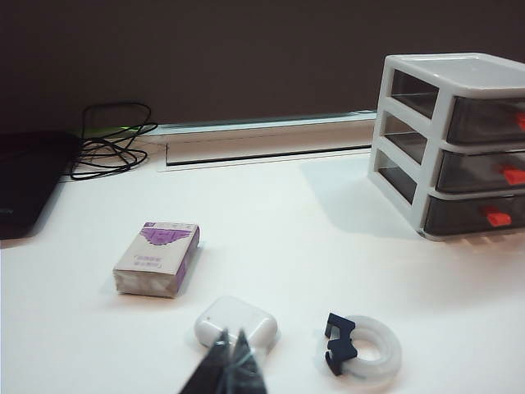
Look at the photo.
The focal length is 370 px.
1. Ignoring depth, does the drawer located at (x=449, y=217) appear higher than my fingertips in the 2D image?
yes
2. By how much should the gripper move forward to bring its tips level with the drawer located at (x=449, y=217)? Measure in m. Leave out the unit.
0.258
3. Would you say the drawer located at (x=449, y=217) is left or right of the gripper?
right
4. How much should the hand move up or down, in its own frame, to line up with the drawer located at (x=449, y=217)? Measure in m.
down 0.121
